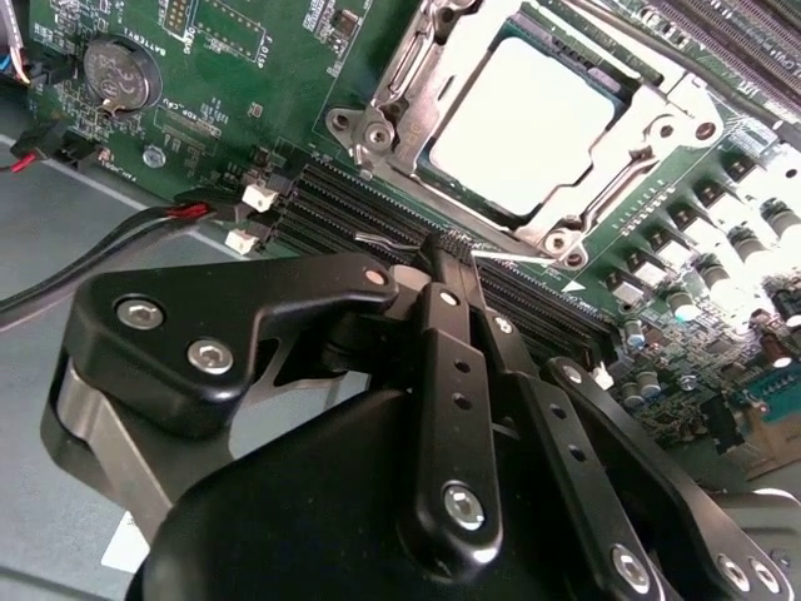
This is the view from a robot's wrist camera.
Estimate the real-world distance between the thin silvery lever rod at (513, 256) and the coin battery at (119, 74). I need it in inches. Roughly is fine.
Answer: 6 inches
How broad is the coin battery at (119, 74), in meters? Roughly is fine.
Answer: 0.02 meters
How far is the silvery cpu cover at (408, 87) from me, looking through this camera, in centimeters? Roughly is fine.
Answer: 14 centimeters
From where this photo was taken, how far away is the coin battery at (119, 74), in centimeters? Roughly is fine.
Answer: 15 centimeters
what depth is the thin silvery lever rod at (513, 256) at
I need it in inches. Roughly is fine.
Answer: 7 inches
